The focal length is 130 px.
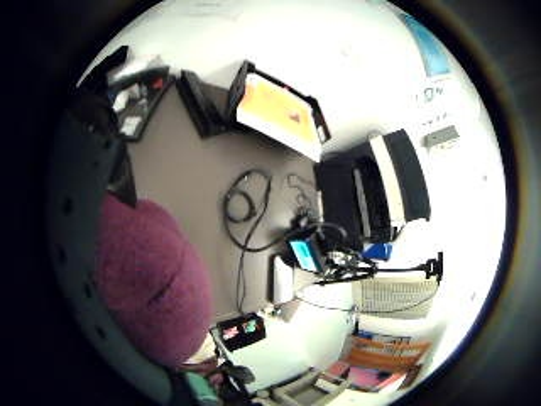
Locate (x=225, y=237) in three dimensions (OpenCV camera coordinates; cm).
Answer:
(-11.8, 10.2, 28.9)

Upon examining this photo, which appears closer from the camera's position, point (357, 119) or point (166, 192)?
point (166, 192)

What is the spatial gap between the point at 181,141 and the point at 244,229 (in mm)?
283

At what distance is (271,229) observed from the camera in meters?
0.366

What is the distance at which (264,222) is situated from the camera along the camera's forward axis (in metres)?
0.360

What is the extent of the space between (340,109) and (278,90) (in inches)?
12.74

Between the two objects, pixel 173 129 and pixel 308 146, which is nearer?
pixel 173 129

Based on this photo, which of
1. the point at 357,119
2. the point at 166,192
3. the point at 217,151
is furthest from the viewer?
the point at 357,119

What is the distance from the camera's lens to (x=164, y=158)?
0.772ft

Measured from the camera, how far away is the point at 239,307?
258 millimetres

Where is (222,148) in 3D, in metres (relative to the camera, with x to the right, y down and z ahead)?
(-0.146, -0.133, 0.328)

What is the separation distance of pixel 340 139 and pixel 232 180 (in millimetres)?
719

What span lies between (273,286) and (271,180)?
0.322 meters

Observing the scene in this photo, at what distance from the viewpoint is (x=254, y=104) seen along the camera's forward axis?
292 millimetres

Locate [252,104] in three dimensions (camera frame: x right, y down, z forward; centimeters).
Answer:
(-5.8, -24.3, 28.9)

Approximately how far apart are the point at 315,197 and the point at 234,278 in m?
0.405

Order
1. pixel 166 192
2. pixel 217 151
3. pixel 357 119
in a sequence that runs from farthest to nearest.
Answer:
pixel 357 119 → pixel 217 151 → pixel 166 192

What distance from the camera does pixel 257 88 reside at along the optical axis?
311 mm

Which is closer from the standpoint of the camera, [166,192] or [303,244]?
[166,192]

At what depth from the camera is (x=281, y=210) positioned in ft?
1.317

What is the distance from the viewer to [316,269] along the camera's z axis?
0.317m

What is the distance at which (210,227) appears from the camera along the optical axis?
0.899 ft

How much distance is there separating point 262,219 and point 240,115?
0.274 meters
